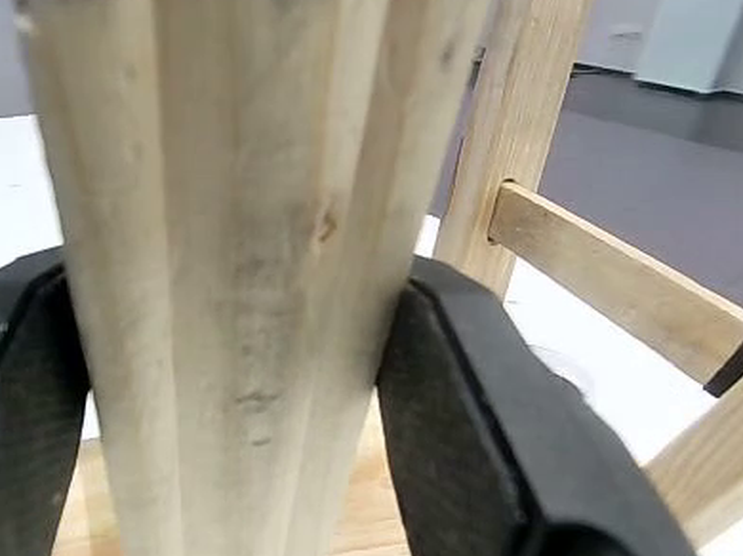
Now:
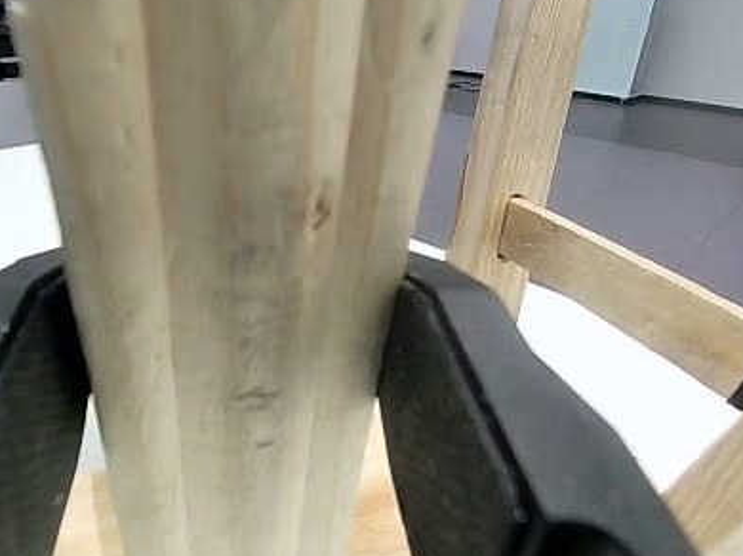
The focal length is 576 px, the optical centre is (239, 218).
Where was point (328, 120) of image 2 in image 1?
[339, 138]
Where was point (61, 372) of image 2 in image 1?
on the gripper
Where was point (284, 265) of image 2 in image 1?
[289, 274]
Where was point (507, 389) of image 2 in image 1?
on the gripper
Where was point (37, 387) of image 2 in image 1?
on the gripper
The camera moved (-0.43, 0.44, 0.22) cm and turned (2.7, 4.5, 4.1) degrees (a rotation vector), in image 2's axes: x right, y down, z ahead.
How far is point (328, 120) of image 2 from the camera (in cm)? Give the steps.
In image 1: (339, 138)
Lens distortion: small
Corrected for the turn = (339, 138) rotated by (-2.7, -4.5, -4.1) degrees = (288, 161)
Shift in y = 161 - 120 = 41 px
Pixels from centre = 161 - 218 = -57 px
Depth = (focal length * move down - pixels from centre * move ahead) / shift = (576 * 0.44 - (-57) * 0.22) / 41 = (253.44 - (-12.54)) / 41 = 265.98 / 41 = 6.5 cm
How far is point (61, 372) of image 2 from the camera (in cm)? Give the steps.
In image 1: it moves with the camera, so can't triangulate
Depth: about 8.1 cm
